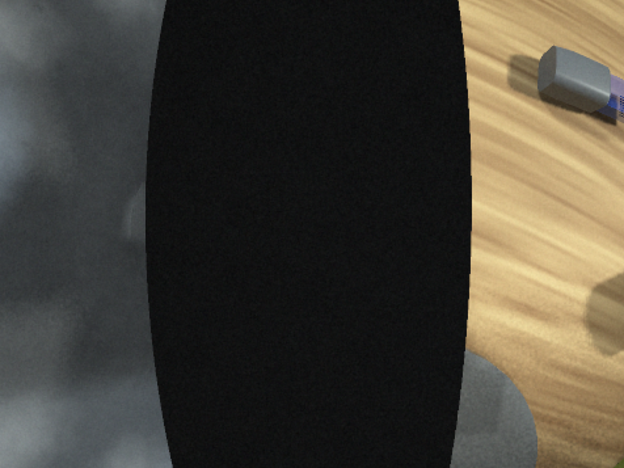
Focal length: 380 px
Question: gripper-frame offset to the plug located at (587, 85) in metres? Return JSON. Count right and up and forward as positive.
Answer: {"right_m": 0.080, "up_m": 0.110, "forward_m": -0.008}

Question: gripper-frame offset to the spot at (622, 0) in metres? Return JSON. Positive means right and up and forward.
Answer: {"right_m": 0.117, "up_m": 0.159, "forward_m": 0.005}

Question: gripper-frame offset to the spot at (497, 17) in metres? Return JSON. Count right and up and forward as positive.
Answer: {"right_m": 0.060, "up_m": 0.136, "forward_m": 0.007}

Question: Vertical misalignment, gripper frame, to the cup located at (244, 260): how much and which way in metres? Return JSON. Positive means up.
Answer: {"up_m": 0.071}

